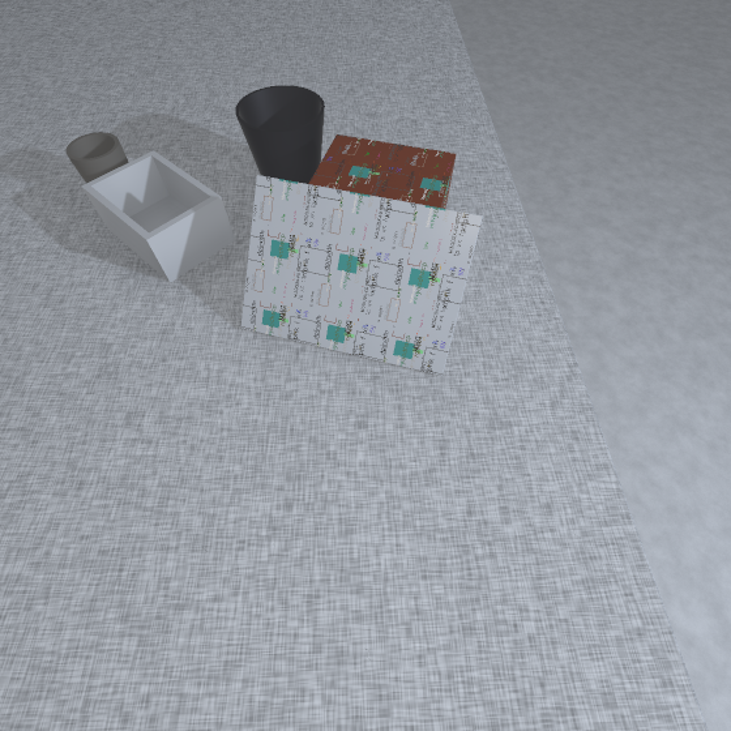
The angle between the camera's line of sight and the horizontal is 58°.
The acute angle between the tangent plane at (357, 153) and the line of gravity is 90°.
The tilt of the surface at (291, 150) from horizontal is 81°.
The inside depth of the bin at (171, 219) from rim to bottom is 44 millimetres.
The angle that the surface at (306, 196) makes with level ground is 48°.
